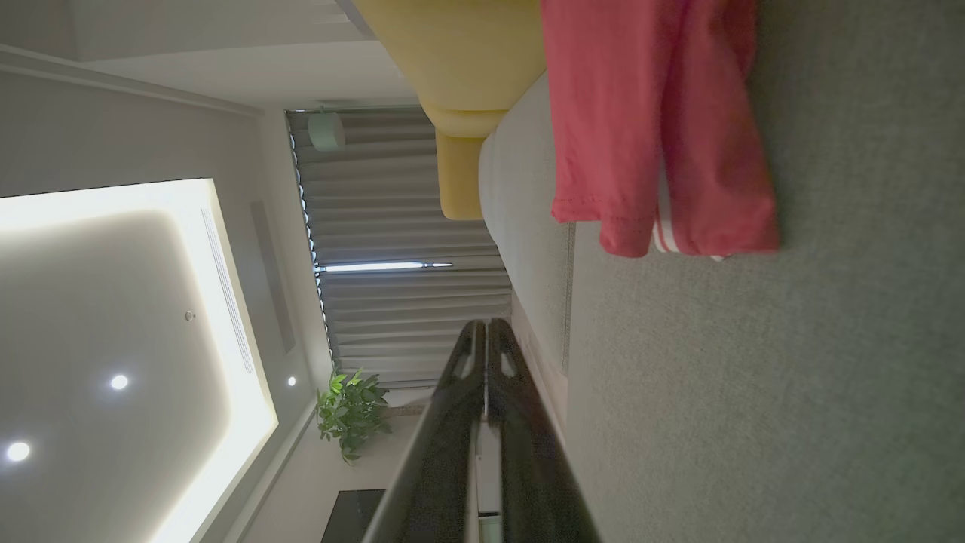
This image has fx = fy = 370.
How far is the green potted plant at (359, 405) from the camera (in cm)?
334.9
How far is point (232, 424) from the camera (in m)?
3.02
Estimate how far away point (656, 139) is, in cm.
13.6
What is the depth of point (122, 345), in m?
2.08
